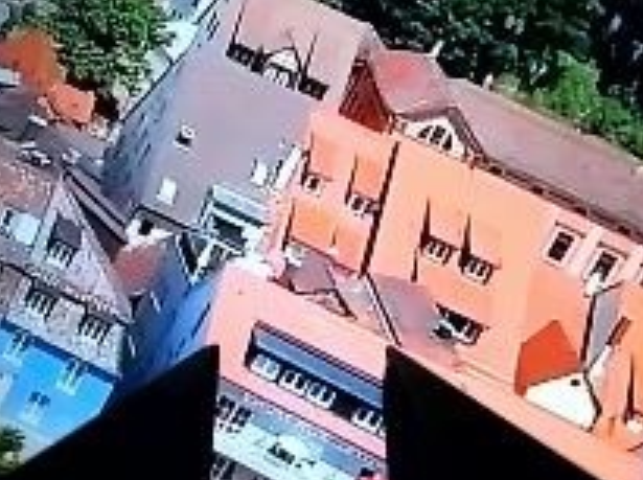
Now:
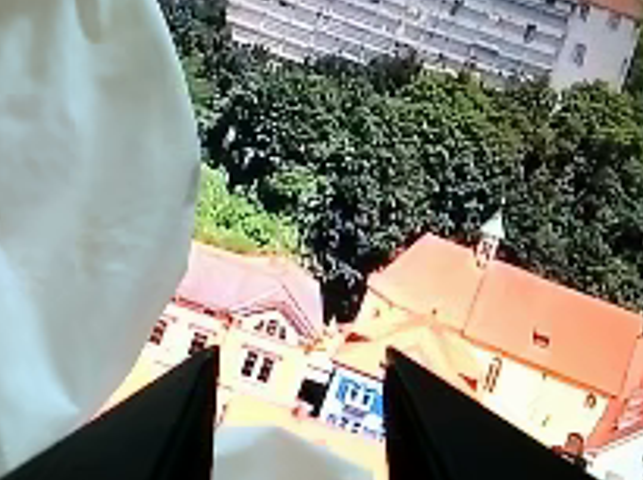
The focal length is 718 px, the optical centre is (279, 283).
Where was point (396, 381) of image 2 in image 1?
on the gripper
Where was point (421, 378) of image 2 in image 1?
on the gripper
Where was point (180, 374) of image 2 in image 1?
on the gripper
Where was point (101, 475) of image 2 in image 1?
on the gripper
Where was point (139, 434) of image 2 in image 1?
on the gripper
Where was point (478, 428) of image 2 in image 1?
on the gripper
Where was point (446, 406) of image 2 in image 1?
on the gripper
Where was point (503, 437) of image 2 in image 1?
on the gripper
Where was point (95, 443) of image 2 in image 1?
on the gripper
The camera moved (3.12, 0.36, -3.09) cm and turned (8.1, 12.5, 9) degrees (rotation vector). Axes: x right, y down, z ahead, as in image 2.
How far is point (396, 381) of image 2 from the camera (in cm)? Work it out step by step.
In image 1: it moves with the camera, so can't triangulate
Estimated depth ≈ 14.8 cm
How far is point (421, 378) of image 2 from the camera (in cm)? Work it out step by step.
In image 1: it moves with the camera, so can't triangulate
Estimated depth ≈ 14.6 cm
